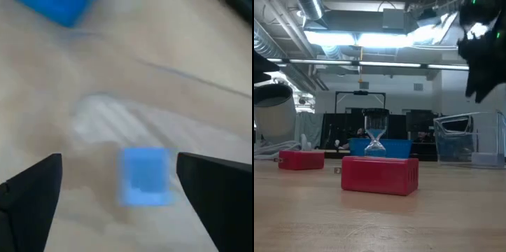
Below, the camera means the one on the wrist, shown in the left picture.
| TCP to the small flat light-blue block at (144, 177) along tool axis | 10.1 centimetres |
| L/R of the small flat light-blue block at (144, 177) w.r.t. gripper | Right |
